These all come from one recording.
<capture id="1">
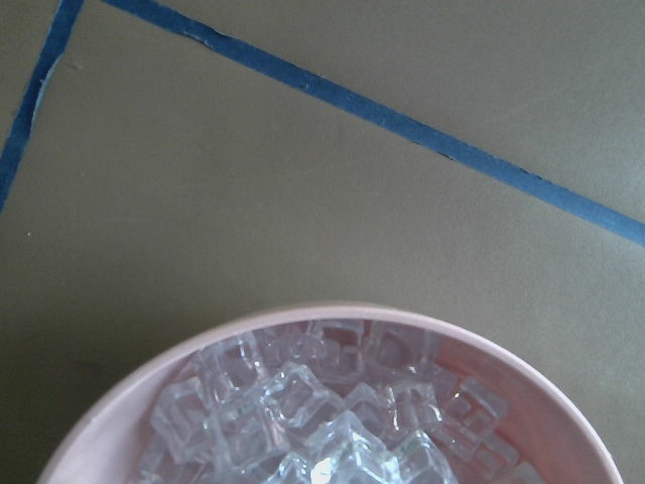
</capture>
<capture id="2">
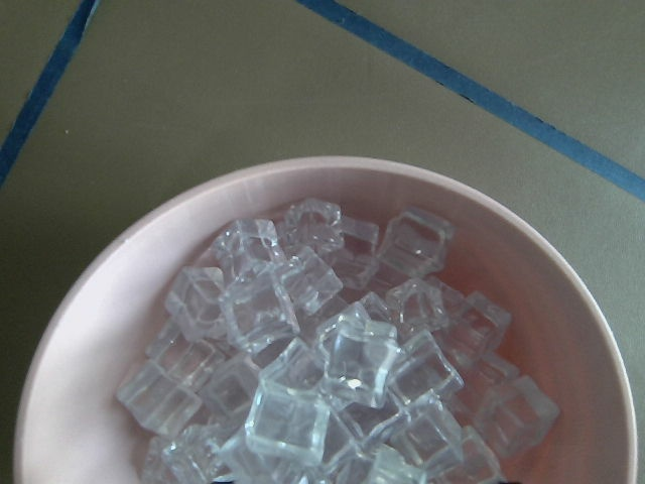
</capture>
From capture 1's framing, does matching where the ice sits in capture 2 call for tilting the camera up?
no

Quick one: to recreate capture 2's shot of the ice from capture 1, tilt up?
no

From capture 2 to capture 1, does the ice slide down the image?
yes

